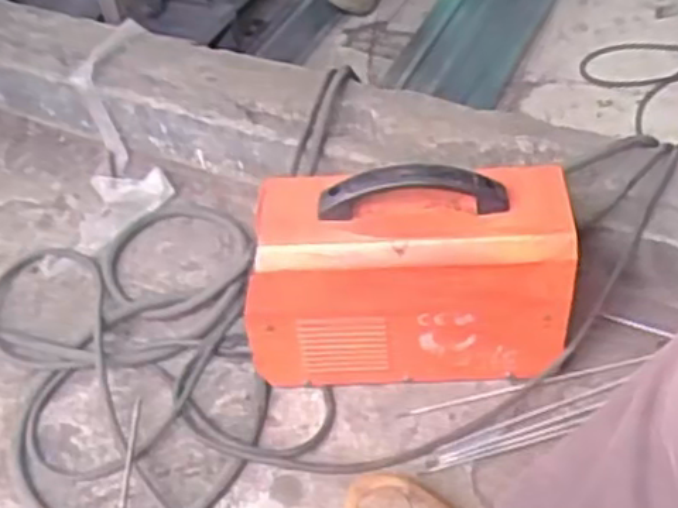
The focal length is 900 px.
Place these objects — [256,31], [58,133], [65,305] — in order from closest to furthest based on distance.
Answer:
[65,305] → [58,133] → [256,31]

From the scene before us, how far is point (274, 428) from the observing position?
0.977m

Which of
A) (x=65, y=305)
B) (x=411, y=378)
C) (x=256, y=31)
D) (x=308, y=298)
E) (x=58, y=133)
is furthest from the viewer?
(x=256, y=31)

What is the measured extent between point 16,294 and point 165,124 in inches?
11.75

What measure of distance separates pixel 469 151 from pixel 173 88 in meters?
0.416

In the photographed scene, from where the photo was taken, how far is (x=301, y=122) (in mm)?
1152

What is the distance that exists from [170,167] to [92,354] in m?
0.333

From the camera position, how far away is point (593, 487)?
1.812ft

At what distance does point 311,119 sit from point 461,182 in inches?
13.37

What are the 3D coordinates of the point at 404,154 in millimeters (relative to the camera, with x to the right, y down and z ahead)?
(80, -121, 1099)

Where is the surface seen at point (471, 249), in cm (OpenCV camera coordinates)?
(12.6, -0.5, 86.3)

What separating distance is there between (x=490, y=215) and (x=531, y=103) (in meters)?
0.959

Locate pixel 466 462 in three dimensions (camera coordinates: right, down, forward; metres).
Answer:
(0.131, 0.213, 0.920)

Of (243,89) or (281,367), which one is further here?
(243,89)

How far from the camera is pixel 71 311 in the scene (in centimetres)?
111.4

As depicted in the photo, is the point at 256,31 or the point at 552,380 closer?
the point at 552,380

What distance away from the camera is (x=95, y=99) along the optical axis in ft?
4.122

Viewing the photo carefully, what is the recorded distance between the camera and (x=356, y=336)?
3.056ft

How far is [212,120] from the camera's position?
1175mm

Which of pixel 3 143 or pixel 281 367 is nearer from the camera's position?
pixel 281 367

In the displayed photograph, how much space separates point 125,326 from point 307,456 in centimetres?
30.2

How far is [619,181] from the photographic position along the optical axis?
1.012 m

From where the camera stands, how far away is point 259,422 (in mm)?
972
